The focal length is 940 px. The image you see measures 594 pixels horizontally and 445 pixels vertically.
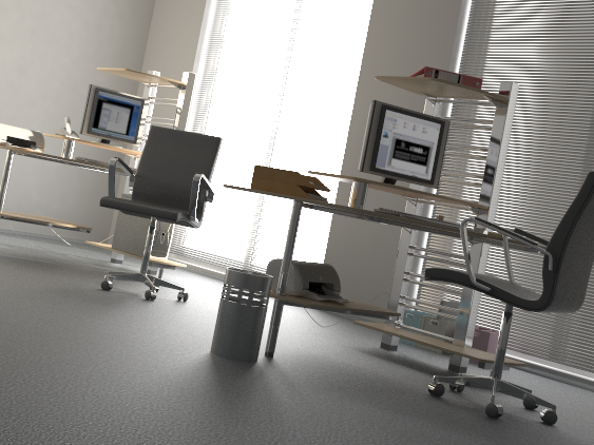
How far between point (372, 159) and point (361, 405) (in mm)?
1627

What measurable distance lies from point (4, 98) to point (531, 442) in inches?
231

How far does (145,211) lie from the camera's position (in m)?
5.37

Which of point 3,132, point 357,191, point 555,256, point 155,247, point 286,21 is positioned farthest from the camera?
point 286,21

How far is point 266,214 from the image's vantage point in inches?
298

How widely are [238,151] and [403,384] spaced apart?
3960 millimetres

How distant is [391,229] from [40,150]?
2549 millimetres

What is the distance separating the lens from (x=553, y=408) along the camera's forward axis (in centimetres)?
405

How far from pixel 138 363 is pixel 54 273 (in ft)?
8.22

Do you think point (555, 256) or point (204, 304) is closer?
point (555, 256)

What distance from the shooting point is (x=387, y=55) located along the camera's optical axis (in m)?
6.81

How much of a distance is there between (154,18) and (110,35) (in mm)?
514

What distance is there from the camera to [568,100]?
586cm

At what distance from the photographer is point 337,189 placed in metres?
7.24

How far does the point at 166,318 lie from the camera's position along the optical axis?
4.80m

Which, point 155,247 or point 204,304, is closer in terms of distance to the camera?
point 204,304

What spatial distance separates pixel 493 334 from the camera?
569cm

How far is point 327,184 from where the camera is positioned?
715 cm

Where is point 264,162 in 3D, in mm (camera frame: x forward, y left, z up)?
(7799, 274, 498)

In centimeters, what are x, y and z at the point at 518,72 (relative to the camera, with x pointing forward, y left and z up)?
(613, -142, 97)

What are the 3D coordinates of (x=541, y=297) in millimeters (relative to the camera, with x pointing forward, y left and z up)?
(3876, -975, -298)

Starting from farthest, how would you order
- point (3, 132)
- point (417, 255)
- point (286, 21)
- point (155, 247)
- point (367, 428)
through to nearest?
point (286, 21), point (155, 247), point (3, 132), point (417, 255), point (367, 428)

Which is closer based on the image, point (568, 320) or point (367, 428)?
point (367, 428)
